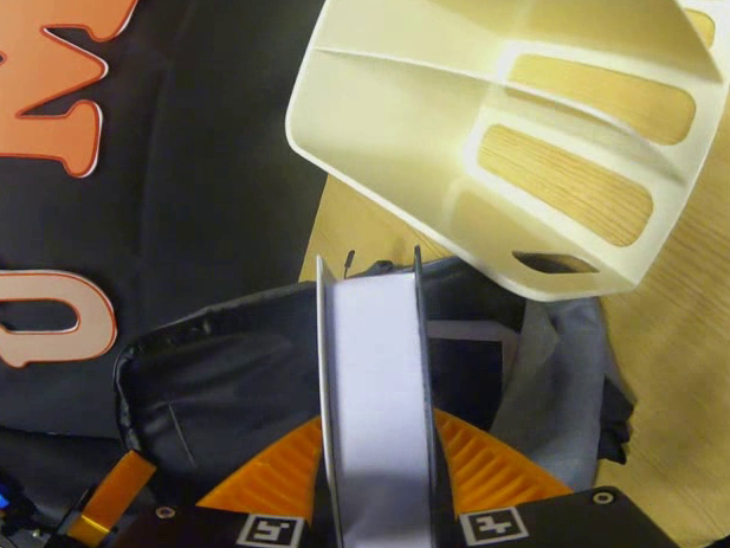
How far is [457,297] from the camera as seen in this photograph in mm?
298

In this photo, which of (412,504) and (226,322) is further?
(226,322)

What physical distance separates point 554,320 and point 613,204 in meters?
0.11

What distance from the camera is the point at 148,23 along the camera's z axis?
1.071ft

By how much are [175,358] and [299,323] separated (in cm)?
10.3

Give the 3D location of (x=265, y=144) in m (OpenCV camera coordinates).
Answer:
(-0.158, -0.230, 0.553)

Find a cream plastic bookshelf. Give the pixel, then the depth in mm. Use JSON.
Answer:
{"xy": [437, 84], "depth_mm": 292}

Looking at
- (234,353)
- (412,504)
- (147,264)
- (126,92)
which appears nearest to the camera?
(412,504)

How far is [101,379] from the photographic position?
70.5 centimetres

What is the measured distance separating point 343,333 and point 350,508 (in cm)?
6.7

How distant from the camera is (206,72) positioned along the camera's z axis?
0.42m

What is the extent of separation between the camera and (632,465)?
8.22 inches

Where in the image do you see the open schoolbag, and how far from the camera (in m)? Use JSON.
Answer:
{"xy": [224, 392], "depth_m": 0.262}

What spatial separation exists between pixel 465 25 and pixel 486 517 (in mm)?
369

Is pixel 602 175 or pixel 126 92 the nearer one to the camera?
pixel 602 175

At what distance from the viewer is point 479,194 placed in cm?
32.3

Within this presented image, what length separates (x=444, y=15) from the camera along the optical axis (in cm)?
24.5

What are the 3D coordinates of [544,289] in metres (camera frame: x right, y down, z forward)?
(0.084, 0.009, 0.163)

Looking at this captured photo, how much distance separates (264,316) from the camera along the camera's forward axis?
27.8 cm

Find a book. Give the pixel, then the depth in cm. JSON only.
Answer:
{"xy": [378, 392], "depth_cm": 11.6}
